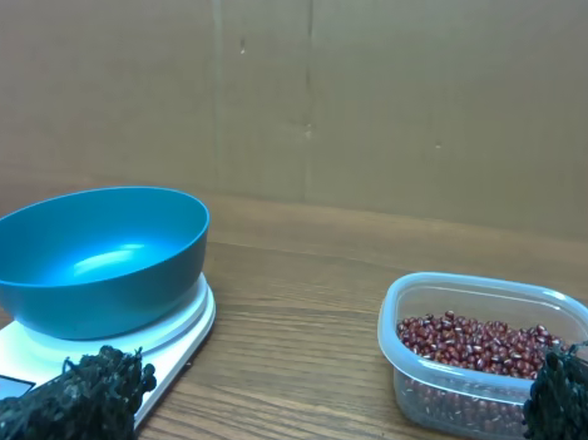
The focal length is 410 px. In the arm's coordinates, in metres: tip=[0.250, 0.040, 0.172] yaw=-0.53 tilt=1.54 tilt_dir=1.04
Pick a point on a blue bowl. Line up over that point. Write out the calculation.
Blue bowl: at (87, 262)
Spot straight below the gripper: below the image
Gap right in the image ≈ -0.230 m
Gap up in the image ≈ 0.249 m
Image right, in the arm's axes = (cos(yaw), sin(yaw)) = (cos(-0.53), sin(-0.53)) = (0.863, -0.506)
Image up, in the arm's axes = (-sin(yaw), cos(yaw)) = (0.506, 0.863)
Move = gap right · image right + gap up · image up = -0.230 · (0.863, -0.506) + 0.249 · (0.506, 0.863) = (-0.072, 0.331) m
Goal = tip + move = (0.250, 0.040) + (-0.072, 0.331) = (0.178, 0.371) m
Length of the move = √((-0.072)² + 0.331²) = 0.339 m
Lined up before the move (within 0.02 m)? 0.339 ≥ 0.02, so no
